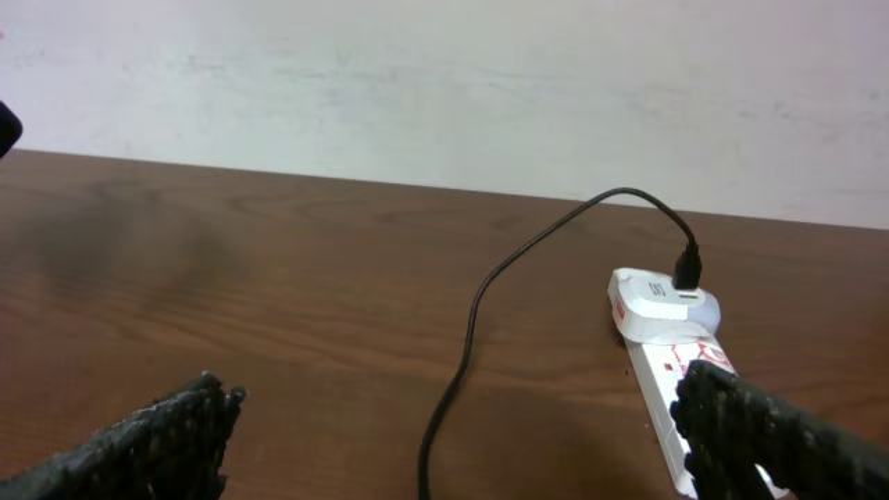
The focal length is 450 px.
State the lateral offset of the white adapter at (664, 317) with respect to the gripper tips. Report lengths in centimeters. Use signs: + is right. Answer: 15.6
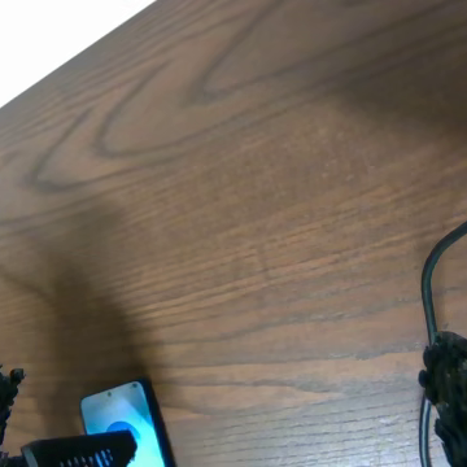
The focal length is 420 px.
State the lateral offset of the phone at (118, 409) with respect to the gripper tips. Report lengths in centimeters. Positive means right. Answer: -6.6
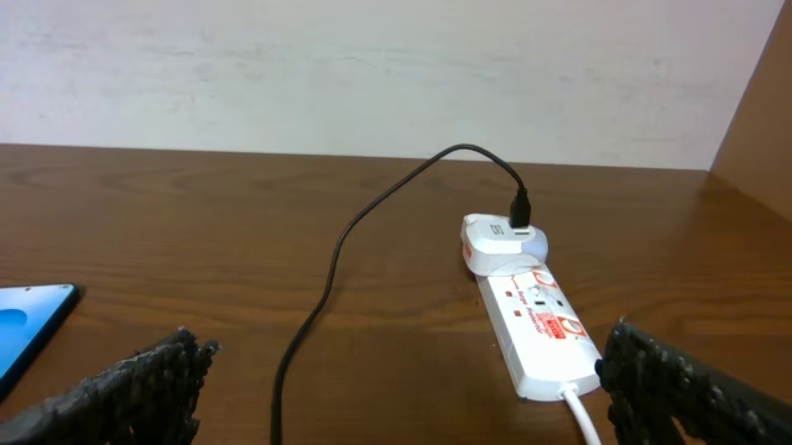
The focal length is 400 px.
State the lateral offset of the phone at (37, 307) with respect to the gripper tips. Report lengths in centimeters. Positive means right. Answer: -27.8
